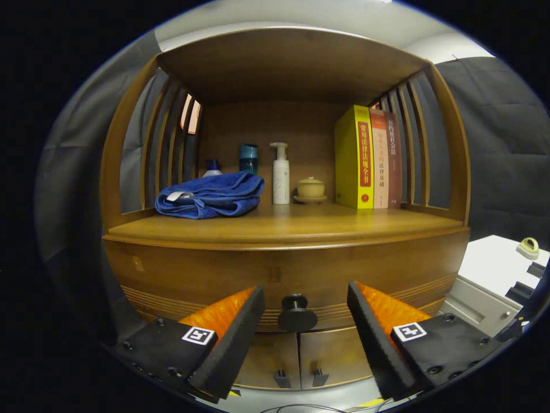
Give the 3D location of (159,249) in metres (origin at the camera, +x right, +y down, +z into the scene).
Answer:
(-0.149, 0.059, 0.199)

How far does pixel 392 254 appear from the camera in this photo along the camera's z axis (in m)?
0.19

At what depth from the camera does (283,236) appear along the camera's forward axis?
19.8cm

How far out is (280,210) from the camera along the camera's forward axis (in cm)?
38.1

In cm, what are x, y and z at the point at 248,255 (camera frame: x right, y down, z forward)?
(-2.9, 6.0, 19.5)

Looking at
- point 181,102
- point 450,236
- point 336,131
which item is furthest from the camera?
point 336,131

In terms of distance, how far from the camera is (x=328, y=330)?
19.7cm

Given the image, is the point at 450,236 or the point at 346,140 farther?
the point at 346,140

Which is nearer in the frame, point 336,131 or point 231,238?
point 231,238

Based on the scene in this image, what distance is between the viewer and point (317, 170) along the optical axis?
55.4cm

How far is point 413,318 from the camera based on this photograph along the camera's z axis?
6.7 cm

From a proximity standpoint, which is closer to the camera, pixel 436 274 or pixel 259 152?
pixel 436 274

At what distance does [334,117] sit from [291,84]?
200mm

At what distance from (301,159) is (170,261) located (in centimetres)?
47.7

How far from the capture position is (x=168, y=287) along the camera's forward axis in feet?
0.67

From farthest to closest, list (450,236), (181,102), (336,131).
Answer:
(336,131), (181,102), (450,236)

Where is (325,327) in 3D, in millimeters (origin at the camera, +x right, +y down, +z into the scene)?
(60, 188, 197)

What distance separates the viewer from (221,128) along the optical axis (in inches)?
21.57

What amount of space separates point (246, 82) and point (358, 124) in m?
0.34

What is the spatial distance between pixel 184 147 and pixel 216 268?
1.374 feet

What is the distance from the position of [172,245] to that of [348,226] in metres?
0.22

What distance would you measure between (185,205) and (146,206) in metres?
0.10

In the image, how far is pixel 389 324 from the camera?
7.0 centimetres
